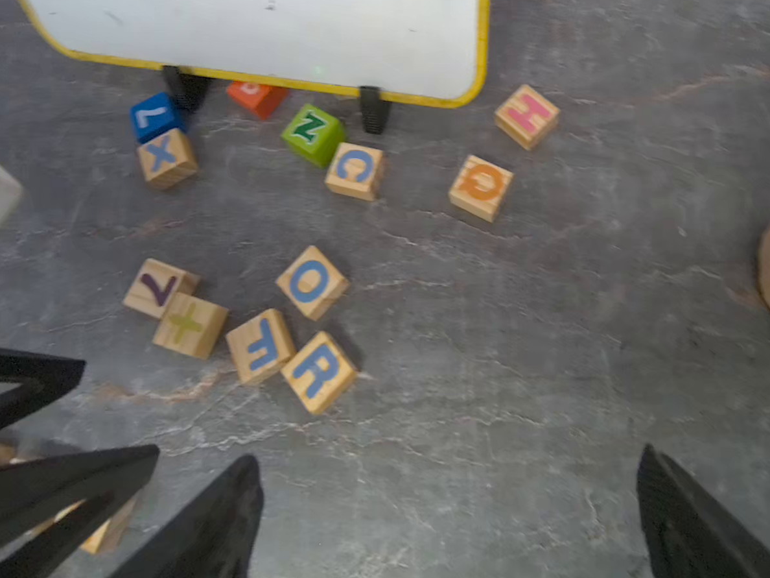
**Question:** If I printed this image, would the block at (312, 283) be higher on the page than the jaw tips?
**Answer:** yes

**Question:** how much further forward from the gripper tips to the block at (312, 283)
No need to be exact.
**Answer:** 0.16 metres

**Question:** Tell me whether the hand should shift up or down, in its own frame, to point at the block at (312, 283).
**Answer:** down

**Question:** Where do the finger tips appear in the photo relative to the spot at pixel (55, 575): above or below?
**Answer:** above

